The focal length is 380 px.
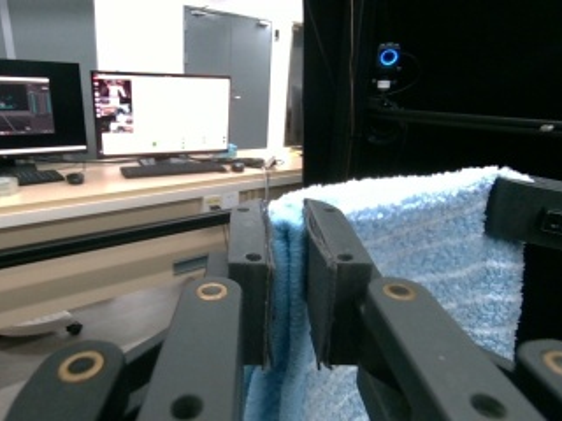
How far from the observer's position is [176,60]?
123.86 inches

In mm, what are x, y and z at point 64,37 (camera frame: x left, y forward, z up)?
(920, 1529, 736)

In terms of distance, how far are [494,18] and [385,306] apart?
133.4 cm

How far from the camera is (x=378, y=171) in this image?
151.2cm

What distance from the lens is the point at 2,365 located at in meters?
1.40

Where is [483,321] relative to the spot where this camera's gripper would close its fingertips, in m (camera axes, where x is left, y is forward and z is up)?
(-0.091, 0.064, -0.042)

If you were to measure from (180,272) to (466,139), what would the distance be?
3.752 ft

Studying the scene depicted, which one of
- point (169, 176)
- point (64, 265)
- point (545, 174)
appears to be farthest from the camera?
point (169, 176)

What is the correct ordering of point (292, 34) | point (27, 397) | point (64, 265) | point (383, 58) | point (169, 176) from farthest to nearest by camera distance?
1. point (292, 34)
2. point (169, 176)
3. point (383, 58)
4. point (64, 265)
5. point (27, 397)

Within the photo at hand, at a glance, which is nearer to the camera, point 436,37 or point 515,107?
point 515,107

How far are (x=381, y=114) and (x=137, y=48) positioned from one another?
2324 mm

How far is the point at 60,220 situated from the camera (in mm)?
1139

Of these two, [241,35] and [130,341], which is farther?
[241,35]

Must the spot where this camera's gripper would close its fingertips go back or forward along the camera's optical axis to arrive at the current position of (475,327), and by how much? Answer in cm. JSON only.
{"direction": "forward", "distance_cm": 6.4}

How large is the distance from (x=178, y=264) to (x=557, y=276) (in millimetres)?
1242

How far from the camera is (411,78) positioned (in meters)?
1.35

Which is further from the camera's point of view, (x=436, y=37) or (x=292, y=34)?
(x=292, y=34)

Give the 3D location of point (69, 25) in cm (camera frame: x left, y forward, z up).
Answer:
(89.6, 152.8, 78.7)

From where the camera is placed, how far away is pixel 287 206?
11.1 centimetres

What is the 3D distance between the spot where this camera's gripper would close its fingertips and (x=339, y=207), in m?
0.02

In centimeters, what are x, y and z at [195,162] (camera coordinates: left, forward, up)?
(38.6, 169.3, 21.8)

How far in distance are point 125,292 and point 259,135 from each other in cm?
302.9

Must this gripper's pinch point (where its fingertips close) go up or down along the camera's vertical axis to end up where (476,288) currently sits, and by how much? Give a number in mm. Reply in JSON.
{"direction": "down", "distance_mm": 27}

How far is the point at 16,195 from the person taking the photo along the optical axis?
114.4cm

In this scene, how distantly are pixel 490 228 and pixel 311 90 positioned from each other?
123.2cm

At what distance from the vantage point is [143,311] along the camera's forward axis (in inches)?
72.47

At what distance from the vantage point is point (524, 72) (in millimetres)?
1103
